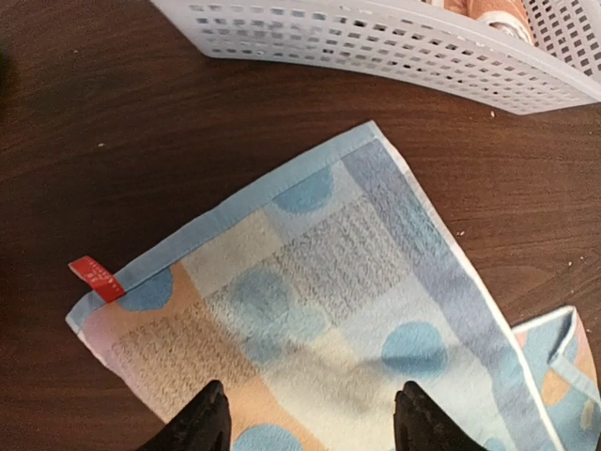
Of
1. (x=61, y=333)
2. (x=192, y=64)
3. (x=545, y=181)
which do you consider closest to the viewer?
(x=61, y=333)

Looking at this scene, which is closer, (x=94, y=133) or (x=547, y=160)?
(x=94, y=133)

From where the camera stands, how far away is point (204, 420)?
73 mm

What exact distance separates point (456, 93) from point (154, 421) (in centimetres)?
32.2

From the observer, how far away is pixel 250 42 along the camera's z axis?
17.5cm

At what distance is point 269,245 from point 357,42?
5.31 inches

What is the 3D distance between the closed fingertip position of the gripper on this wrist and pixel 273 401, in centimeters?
10.2

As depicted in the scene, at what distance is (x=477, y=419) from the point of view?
0.615 ft

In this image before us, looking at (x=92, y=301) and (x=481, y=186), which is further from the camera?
(x=481, y=186)

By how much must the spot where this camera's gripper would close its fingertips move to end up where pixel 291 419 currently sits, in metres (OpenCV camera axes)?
(-0.012, 0.065, 0.085)

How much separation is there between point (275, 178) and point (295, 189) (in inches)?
0.56

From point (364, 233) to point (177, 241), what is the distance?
0.12 m

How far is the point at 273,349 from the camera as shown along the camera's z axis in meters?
0.18

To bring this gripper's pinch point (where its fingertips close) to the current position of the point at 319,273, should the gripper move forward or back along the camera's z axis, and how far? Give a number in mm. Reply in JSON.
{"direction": "forward", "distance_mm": 100}

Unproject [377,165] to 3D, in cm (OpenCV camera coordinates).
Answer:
(4.7, -4.6, 20.6)

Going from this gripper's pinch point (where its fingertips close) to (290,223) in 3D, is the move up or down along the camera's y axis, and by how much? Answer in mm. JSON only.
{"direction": "up", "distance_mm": 60}

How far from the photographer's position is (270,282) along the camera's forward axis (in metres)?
0.19

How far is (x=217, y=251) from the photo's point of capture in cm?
18.9

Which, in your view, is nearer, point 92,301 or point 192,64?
point 92,301

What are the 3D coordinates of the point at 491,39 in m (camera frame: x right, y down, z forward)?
(0.092, -0.098, 0.120)

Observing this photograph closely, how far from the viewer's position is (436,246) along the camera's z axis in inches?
8.03

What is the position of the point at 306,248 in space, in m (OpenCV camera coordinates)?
(-0.001, 0.009, 0.195)

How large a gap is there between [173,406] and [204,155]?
0.17 meters

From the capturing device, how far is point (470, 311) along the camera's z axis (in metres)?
0.20

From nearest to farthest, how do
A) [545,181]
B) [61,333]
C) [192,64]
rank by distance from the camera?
[61,333]
[192,64]
[545,181]

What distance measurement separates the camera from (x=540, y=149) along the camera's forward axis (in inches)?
8.96

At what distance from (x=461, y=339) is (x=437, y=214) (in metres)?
0.09
